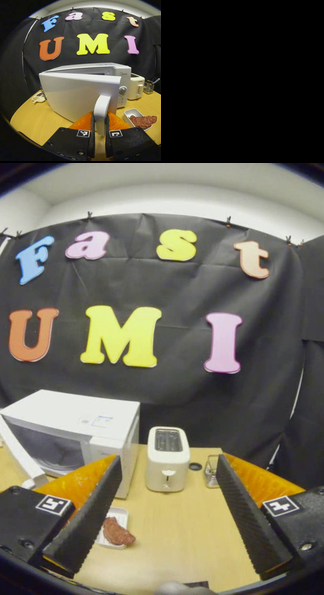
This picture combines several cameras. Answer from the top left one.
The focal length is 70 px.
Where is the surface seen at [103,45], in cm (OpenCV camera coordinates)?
(22.1, -43.2, 66.2)

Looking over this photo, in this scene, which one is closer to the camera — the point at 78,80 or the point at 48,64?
the point at 78,80

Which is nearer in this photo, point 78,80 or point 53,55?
point 78,80

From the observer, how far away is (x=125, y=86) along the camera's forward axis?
0.863ft

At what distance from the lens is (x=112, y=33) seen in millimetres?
603

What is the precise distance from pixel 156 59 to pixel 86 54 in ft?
3.061

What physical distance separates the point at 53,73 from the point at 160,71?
108.6cm

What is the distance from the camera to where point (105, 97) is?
0.118 m

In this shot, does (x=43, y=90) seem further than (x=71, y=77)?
Yes

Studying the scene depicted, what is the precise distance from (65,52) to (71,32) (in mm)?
281

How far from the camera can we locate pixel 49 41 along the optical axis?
2.124 feet

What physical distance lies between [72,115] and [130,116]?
9.03 inches

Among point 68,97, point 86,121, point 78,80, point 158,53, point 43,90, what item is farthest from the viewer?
point 158,53

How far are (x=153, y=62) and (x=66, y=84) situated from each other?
106.1 centimetres

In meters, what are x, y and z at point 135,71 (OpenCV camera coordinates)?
(0.637, -0.133, 0.647)

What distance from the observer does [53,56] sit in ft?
2.275

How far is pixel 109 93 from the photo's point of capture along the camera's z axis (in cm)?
11.6

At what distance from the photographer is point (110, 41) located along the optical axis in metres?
0.638

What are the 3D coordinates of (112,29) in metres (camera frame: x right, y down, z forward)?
(0.315, -0.702, 0.589)

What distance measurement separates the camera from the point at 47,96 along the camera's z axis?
29.5 cm

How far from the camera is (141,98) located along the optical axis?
33.2 centimetres

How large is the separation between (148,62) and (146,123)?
0.883m

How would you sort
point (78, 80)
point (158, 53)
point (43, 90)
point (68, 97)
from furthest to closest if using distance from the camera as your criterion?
1. point (158, 53)
2. point (43, 90)
3. point (68, 97)
4. point (78, 80)
